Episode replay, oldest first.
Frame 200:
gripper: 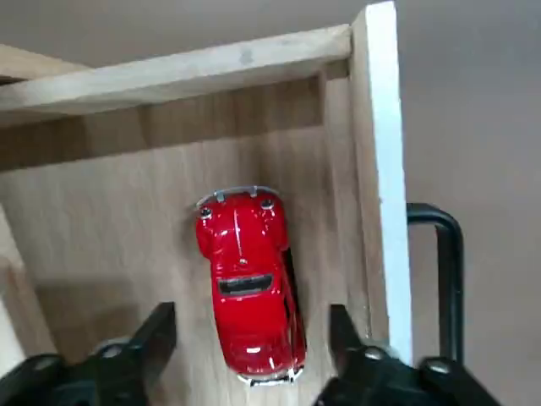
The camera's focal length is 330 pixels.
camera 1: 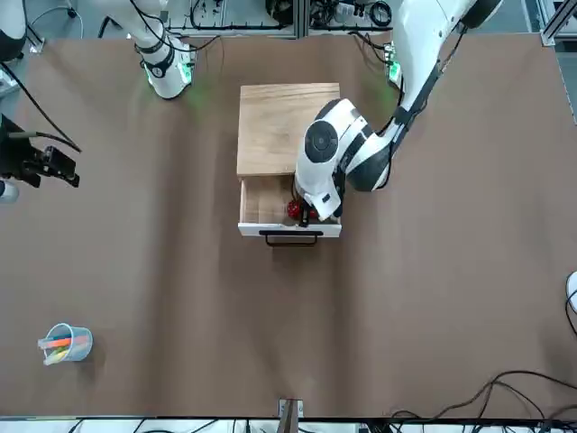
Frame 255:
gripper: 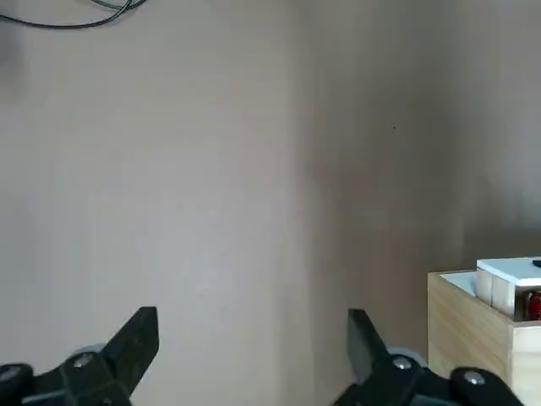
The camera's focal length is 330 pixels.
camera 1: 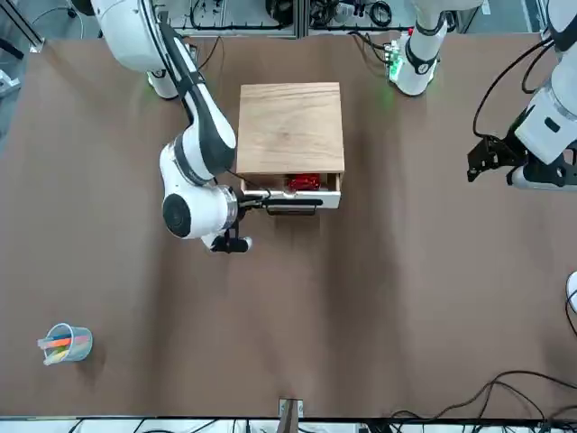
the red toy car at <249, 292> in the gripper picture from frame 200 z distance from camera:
151 millimetres
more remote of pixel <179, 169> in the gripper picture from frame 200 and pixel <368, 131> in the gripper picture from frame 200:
Pixel <179, 169> in the gripper picture from frame 200
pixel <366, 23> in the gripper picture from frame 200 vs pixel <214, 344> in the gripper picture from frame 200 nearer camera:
Pixel <366, 23> in the gripper picture from frame 200
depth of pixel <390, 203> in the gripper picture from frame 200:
110 millimetres
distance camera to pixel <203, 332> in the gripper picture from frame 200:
191 millimetres
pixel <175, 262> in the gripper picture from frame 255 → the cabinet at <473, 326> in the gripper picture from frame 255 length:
479 millimetres
